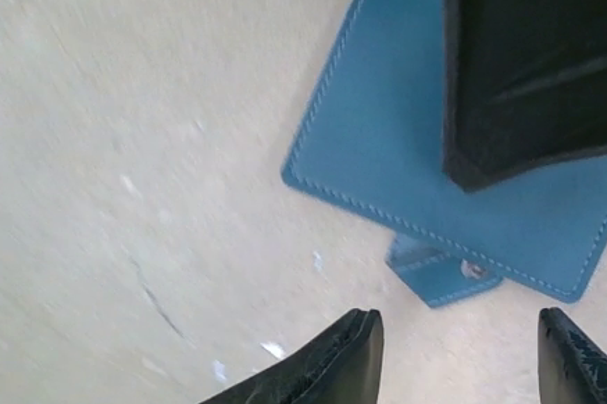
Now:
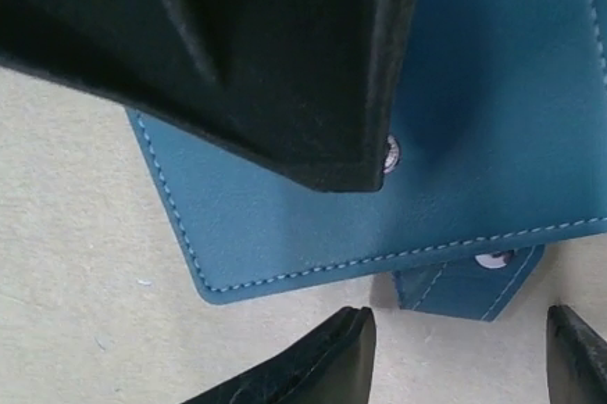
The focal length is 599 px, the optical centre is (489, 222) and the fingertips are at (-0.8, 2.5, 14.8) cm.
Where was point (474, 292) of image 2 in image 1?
[440, 282]
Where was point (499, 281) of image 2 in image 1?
[460, 284]
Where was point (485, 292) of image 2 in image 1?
[445, 286]
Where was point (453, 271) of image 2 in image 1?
[442, 262]
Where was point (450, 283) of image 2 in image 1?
[433, 267]
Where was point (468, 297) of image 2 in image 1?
[434, 283]
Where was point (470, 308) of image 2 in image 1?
[429, 291]
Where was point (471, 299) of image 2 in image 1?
[435, 285]
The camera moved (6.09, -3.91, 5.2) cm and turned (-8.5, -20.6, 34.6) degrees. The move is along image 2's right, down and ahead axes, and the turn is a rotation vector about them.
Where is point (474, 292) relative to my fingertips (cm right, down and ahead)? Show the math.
Same point in image 1: (440, 282)
Lens distortion: small
Without the rotation = (440, 282) rotated by (8.5, 20.6, -34.6) degrees = (665, 150)
Parallax in x = 665 − 474 = 191 px
Pixels from centre = 665 − 489 = 176 px
Depth = (focal length × move right − pixels from centre × move ahead) ÷ parallax = (599 × 6.09 − 176 × 5.2) ÷ 191 = (3647.91 − 915.2) ÷ 191 = 2732.71 ÷ 191 = 14.3 cm
Right of the camera = (x − centre x) × depth ÷ focal length = (474 − 489) × 14.3 ÷ 599 = -0.4 cm
Down from the camera = (y − centre y) × depth ÷ focal length = (292 − 222) × 14.3 ÷ 599 = 1.7 cm
Offset = (right, down, depth) − fingertips = (-0.4, 1.7, 14.3) − (-0.8, 2.5, 14.8) = (0.4, -0.8, -0.5) cm
If I closed now, would that point be between the fingertips? yes
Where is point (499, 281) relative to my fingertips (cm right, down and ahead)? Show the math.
Same point in image 1: (460, 284)
Lens distortion: small
Without the rotation = (460, 284) rotated by (8.5, 20.6, -34.6) degrees = (684, 140)
Parallax in x = 684 − 499 = 185 px
Pixels from centre = 684 − 489 = 195 px
Depth = (focal length × move right − pixels from centre × move ahead) ÷ parallax = (599 × 6.09 − 195 × 5.2) ÷ 185 = (3647.91 − 1014) ÷ 185 = 2633.91 ÷ 185 = 14.2 cm
Right of the camera = (x − centre x) × depth ÷ focal length = (499 − 489) × 14.2 ÷ 599 = 0.2 cm
Down from the camera = (y − centre y) × depth ÷ focal length = (281 − 222) × 14.2 ÷ 599 = 1.4 cm
Offset = (right, down, depth) − fingertips = (0.2, 1.4, 14.2) − (-0.8, 2.5, 14.8) = (1.0, -1.1, -0.6) cm
If I closed now, would that point be between the fingertips? maybe
